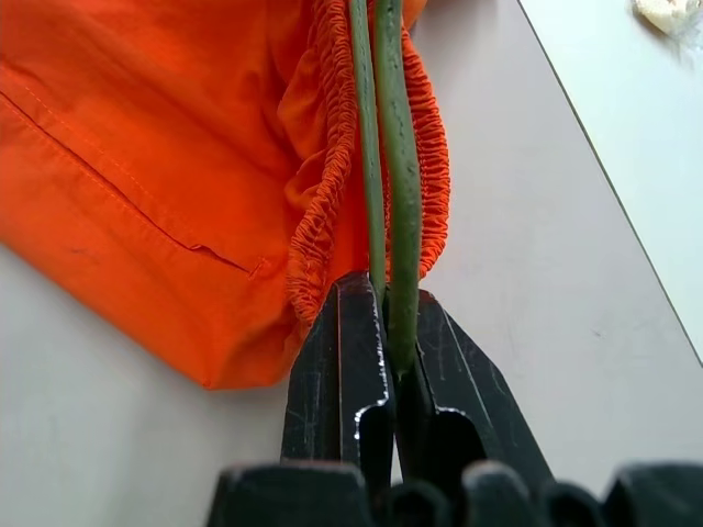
Q: For this image, determine the depth of pixel [656, 266]. Report lengths in inches.
A: In camera coordinates, pixel [656, 266] has a depth of 11.3 inches.
Q: Pixel [98, 499] — depth in inches?
A: The estimated depth of pixel [98, 499] from the camera is 5.4 inches.
Q: Estimate the true distance between pixel [46, 309] and pixel [98, 499]. Report lengths in inches.
A: Going straight from pixel [46, 309] to pixel [98, 499] covers 2.5 inches.
